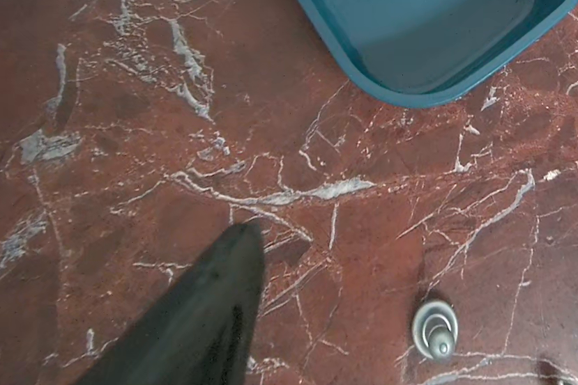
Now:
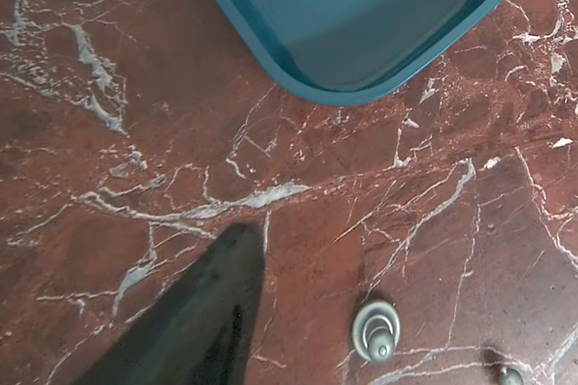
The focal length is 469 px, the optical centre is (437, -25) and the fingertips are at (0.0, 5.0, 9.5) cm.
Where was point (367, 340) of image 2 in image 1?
[426, 337]
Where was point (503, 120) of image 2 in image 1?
[564, 133]
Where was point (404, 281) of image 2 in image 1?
[463, 284]
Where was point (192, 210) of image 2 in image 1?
[268, 196]
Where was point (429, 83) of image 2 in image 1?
[490, 92]
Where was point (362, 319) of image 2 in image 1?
[421, 317]
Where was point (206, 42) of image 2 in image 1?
[284, 40]
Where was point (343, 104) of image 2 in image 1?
[408, 106]
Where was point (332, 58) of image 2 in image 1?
[399, 61]
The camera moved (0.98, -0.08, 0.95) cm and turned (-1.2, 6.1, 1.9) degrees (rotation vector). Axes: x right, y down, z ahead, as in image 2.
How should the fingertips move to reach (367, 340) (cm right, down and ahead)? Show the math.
Match in image 1: (426, 337)
Lens distortion: small
Without the rotation = (426, 337) rotated by (1.2, -6.1, -1.9) degrees = (388, 325)
Shift in x = 388 - 367 = 21 px
Pixels from centre = 388 - 437 = -49 px
Depth = (focal length * move right - pixels from centre * move ahead) / shift = (469 * 0.98 - (-49) * 0.95) / 21 = (459.62 - (-46.55)) / 21 = 506.17 / 21 = 24.1 cm
Right of the camera: about -3.6 cm
Down from the camera: about 17.7 cm
From the fingertips = (right, down, depth) - fingertips = (-3.6, 17.7, 24.1) - (0.0, 5.0, 9.5) = (-3.6, 12.7, 14.6) cm
Between the fingers? no
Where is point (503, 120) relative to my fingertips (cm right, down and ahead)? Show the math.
Match in image 1: (564, 133)
Lens distortion: small
Without the rotation = (564, 133) rotated by (1.2, -6.1, -1.9) degrees = (516, 115)
Shift in x = 516 - 503 = 13 px
Pixels from centre = 516 - 437 = 79 px
Depth = (focal length * move right - pixels from centre * move ahead) / shift = (469 * 0.98 - 79 * 0.95) / 13 = (459.62 - 75.05) / 13 = 384.57 / 13 = 29.6 cm
Right of the camera: about 4.2 cm
Down from the camera: about 8.6 cm
From the fingertips = (right, down, depth) - fingertips = (4.2, 8.6, 29.6) - (0.0, 5.0, 9.5) = (4.2, 3.6, 20.1) cm
Between the fingers? no
